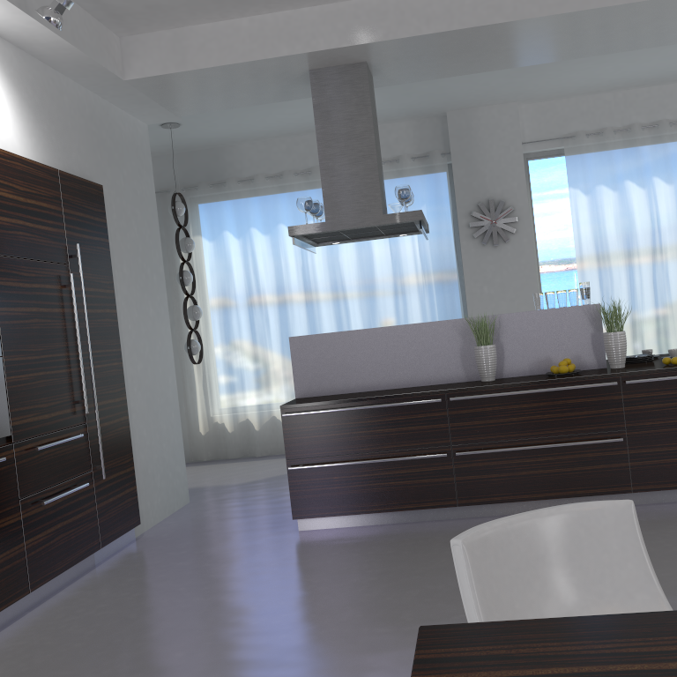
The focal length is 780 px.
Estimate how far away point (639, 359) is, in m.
5.569
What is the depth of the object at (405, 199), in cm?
578.1
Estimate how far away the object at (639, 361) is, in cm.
557.9
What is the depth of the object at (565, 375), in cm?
520.6
